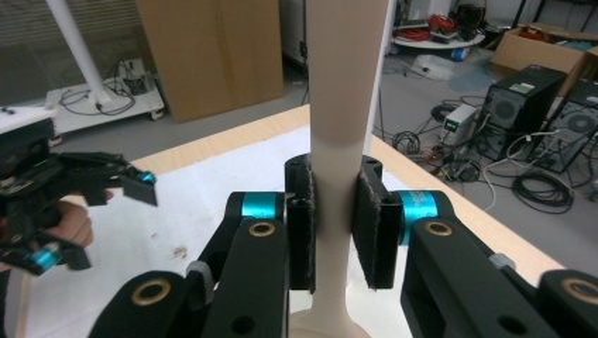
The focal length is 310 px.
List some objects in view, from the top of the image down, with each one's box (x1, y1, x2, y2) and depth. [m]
- brown cardboard panel: [137, 0, 283, 123], 1.747 m
- white wheeled stand: [45, 0, 164, 144], 1.901 m
- red cable bundle: [427, 14, 457, 32], 2.457 m
- open cardboard box: [491, 23, 598, 96], 2.076 m
- red cable bundle: [396, 28, 430, 42], 2.585 m
- white wheeled stand: [392, 34, 485, 62], 2.475 m
- black computer tower: [472, 65, 567, 161], 1.316 m
- black computer tower: [529, 80, 598, 173], 1.267 m
- gray power supply box: [440, 104, 477, 146], 1.539 m
- coiled black cable: [392, 131, 420, 155], 1.683 m
- coiled black cable: [512, 172, 574, 214], 1.347 m

